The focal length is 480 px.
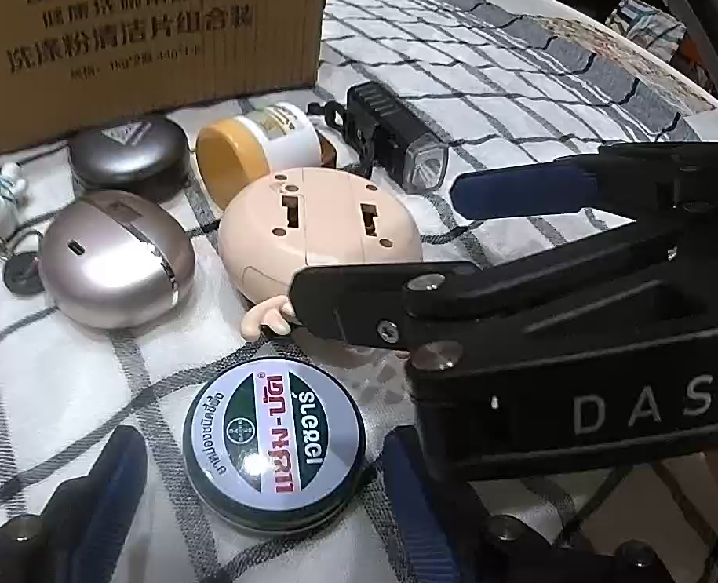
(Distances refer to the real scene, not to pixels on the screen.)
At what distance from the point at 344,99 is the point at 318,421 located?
22.3 centimetres

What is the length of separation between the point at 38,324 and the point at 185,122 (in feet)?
0.49

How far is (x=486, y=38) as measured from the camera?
1.458 feet

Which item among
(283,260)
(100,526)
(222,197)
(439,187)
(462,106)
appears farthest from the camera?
(462,106)

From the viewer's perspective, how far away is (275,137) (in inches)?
7.05

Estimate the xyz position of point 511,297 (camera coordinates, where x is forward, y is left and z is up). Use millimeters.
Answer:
(79, -26, -1)

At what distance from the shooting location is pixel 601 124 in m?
0.35

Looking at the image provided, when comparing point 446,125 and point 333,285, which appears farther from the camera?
point 446,125

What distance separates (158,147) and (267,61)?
0.11m

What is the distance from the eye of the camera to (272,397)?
0.408 feet

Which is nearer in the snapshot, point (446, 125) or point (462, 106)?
point (446, 125)

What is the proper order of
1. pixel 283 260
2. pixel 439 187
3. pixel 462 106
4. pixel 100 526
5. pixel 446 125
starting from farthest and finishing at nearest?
pixel 462 106
pixel 446 125
pixel 439 187
pixel 283 260
pixel 100 526

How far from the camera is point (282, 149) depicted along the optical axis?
0.593 ft

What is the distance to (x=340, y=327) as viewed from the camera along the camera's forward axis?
11.5cm

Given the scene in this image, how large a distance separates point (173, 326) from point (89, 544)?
9.3 centimetres

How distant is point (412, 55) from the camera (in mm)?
363

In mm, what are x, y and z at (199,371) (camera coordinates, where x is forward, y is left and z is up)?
(144, 50, -25)

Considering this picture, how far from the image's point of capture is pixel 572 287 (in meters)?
0.08

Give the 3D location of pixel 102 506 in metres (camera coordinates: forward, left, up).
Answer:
(0.079, 0.049, -0.043)

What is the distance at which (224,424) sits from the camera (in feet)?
0.38

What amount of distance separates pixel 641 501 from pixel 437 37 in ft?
1.36

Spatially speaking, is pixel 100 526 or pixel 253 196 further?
pixel 253 196

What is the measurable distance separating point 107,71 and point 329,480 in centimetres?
22.3
